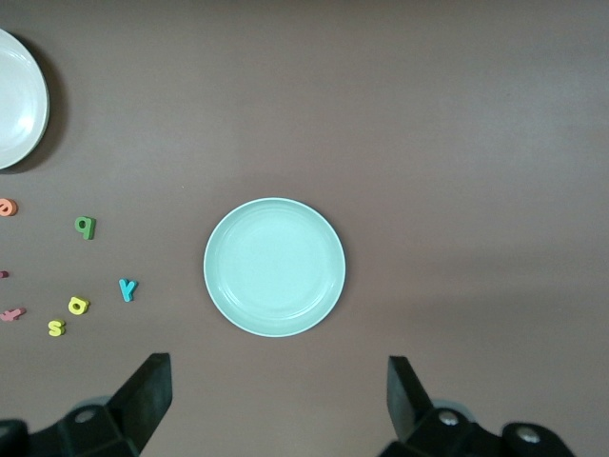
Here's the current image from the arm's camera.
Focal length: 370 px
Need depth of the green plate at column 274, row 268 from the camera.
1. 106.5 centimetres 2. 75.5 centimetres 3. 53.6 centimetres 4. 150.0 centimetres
3.
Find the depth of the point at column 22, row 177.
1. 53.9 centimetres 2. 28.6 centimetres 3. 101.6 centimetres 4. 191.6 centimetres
1.
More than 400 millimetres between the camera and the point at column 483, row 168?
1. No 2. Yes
2.
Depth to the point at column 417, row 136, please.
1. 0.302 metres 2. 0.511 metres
2.
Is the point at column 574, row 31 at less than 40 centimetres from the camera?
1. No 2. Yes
1.
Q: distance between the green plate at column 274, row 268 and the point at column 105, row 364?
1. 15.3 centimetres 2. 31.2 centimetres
2.
